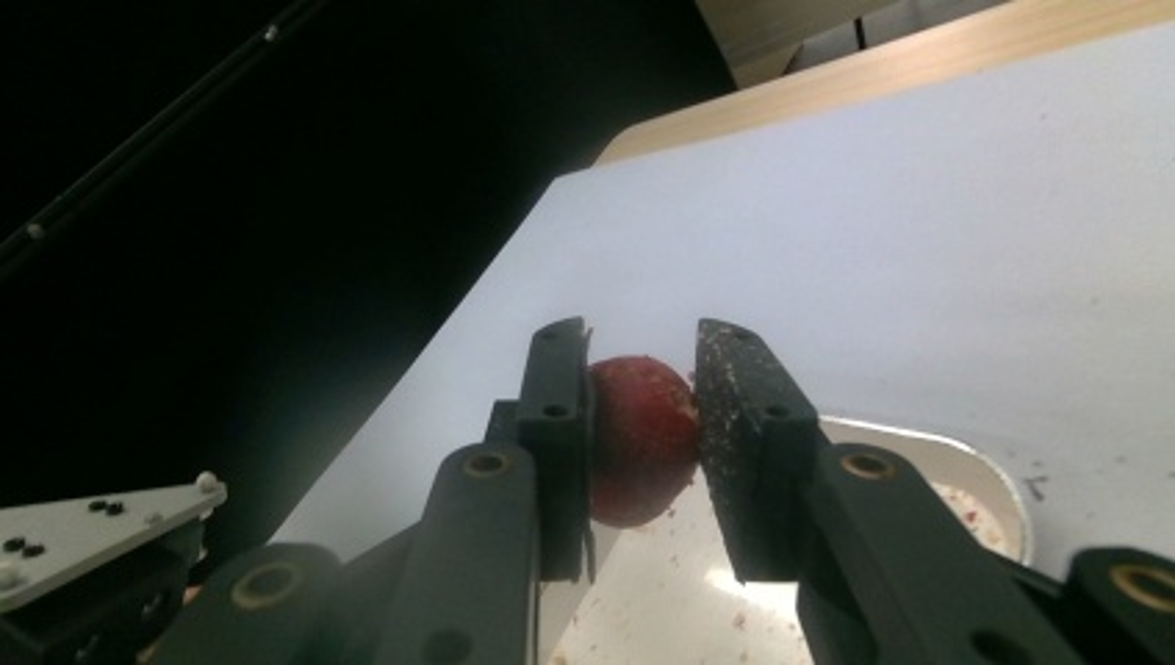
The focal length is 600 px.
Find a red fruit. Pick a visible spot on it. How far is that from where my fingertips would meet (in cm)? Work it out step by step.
Where the fingertips would meet: at (634, 367), depth: about 11.2 cm
Red fruit: at (647, 414), depth: about 9.8 cm
Forward = object depth - fingertip depth = 9.8 - 11.2 = -1.4 cm
Right of the fingertips: about 0.1 cm
Down from the fingertips: about 0.7 cm
Total distance = sqrt(forward^2 + right^2 + down^2) = sqrt((-1.4)^2 + 0.1^2 + 0.7^2) = 1.6 cm
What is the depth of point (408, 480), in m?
0.408
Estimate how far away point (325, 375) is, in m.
1.093
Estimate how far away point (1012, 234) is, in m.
0.231
